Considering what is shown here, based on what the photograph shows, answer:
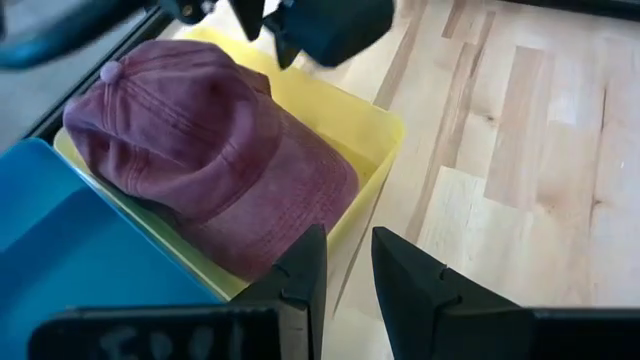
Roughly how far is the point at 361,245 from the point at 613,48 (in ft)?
1.236

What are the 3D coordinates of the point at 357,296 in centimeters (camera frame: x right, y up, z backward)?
(2.8, -9.2, -26.3)

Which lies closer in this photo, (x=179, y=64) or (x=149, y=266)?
(x=179, y=64)

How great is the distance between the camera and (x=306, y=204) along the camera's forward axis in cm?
24.9

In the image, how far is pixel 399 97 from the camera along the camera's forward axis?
35.9 centimetres

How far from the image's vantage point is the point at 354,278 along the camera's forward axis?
0.270 metres

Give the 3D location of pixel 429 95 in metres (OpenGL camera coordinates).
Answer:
(0.118, 0.097, -0.357)

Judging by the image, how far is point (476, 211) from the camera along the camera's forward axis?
0.289 m

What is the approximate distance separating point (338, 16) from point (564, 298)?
0.872 ft

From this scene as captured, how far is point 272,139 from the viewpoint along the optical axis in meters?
0.252

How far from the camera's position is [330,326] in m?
0.254

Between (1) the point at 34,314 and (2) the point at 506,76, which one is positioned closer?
(1) the point at 34,314

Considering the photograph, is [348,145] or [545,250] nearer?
[545,250]

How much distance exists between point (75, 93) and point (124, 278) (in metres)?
0.252

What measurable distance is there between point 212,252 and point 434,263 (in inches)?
8.78

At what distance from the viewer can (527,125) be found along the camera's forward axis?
32.9 centimetres

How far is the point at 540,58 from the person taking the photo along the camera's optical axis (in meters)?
0.371

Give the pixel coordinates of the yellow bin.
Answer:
[372, 120]
